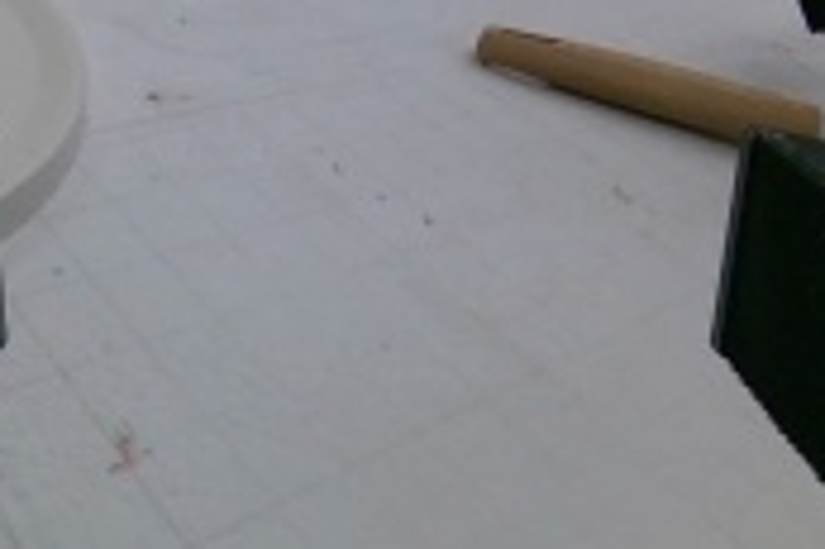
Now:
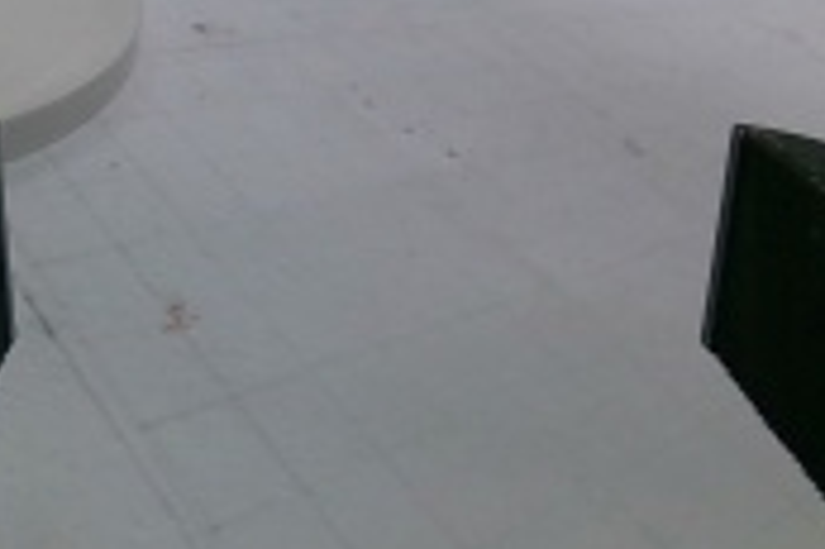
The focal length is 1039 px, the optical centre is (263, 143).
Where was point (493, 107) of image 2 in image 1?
[470, 160]
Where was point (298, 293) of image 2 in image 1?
[261, 409]
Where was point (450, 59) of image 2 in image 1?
[423, 108]
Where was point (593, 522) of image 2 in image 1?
out of view
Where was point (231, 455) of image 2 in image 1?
out of view
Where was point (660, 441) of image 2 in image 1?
out of view
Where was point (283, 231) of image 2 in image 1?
[245, 333]
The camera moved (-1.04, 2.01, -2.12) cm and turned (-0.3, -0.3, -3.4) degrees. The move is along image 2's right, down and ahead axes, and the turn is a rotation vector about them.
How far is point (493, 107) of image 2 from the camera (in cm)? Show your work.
In image 1: (470, 160)
Lens distortion: small
Without the rotation = (470, 160) rotated by (0.3, 0.3, 3.4) degrees = (474, 167)
Disparity in y = 167 - 107 = 60 px
Pixels from centre = 167 - 143 = 24 px
Depth = (focal length × move down - pixels from centre × move ahead) / disparity = (1039 × 2.01 - 24 × (-2.12)) / 60 = (2088.39 - (-50.88)) / 60 = 2139.27 / 60 = 35.7 cm
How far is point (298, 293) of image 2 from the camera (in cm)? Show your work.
In image 1: (261, 409)
Lens distortion: small
Without the rotation = (261, 409) rotated by (0.3, 0.3, 3.4) degrees = (251, 403)
Disparity in y = 403 - 293 = 110 px
Pixels from centre = 403 - 143 = 260 px
Depth = (focal length × move down - pixels from centre × move ahead) / disparity = (1039 × 2.01 - 260 × (-2.12)) / 110 = (2088.39 - (-551.2)) / 110 = 2639.59 / 110 = 24.0 cm
